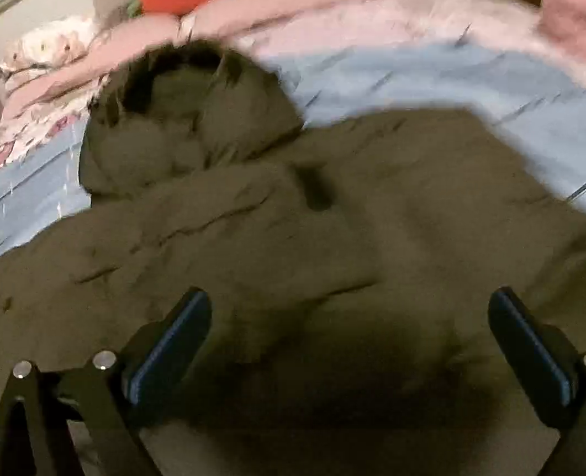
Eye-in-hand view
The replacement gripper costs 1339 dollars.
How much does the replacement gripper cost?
The replacement gripper costs 1339 dollars.
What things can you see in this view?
Dark olive-brown garment, blue and pink fabrics, gripper fingers
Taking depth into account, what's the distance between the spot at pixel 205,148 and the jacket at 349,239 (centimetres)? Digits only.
18.8
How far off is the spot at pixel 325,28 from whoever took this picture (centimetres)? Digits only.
73.6
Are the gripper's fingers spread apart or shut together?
The gripper is open, with its fingers spread apart.
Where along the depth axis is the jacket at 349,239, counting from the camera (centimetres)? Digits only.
21.8
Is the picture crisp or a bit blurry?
It's a bit blurry, with soft detail across the fabric.
